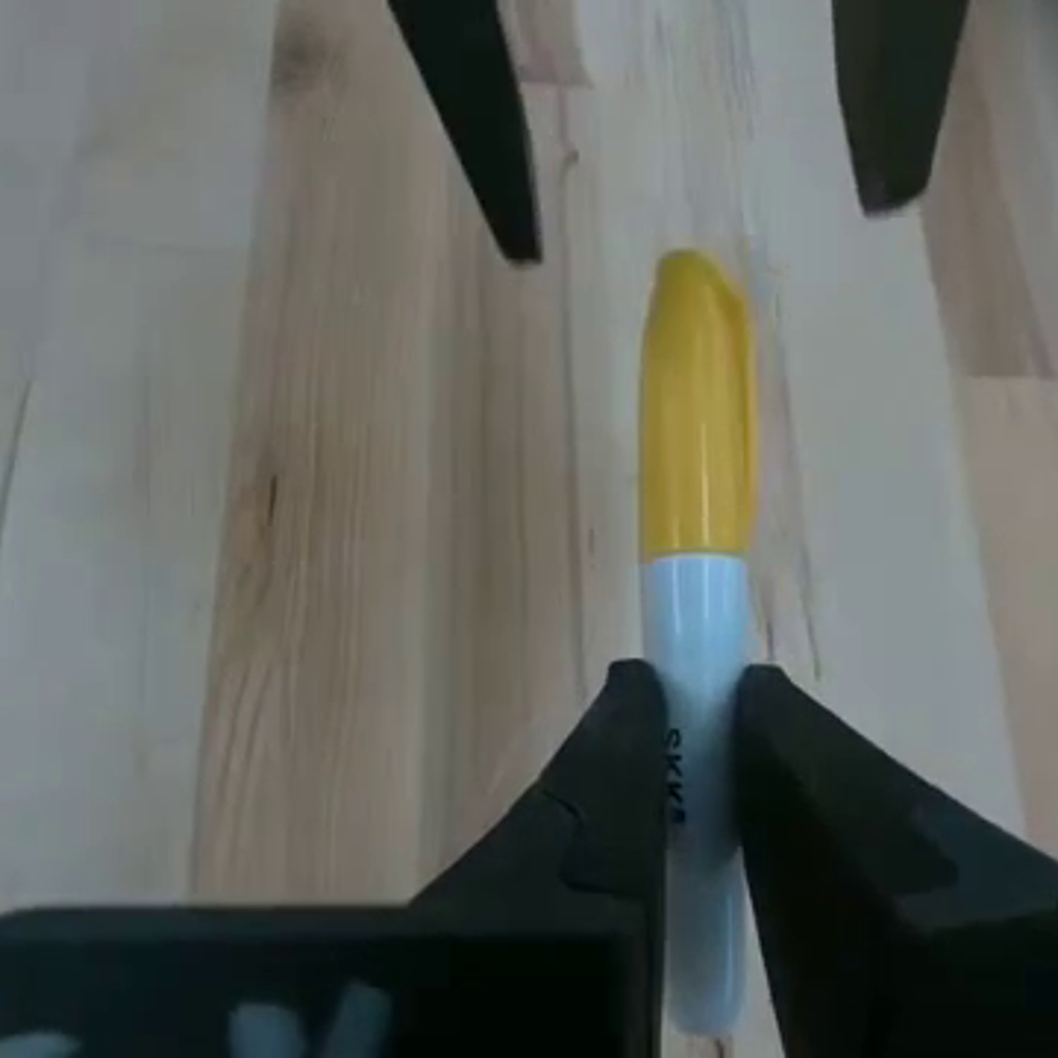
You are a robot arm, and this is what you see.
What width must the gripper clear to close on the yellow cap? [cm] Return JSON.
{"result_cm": 1.4}
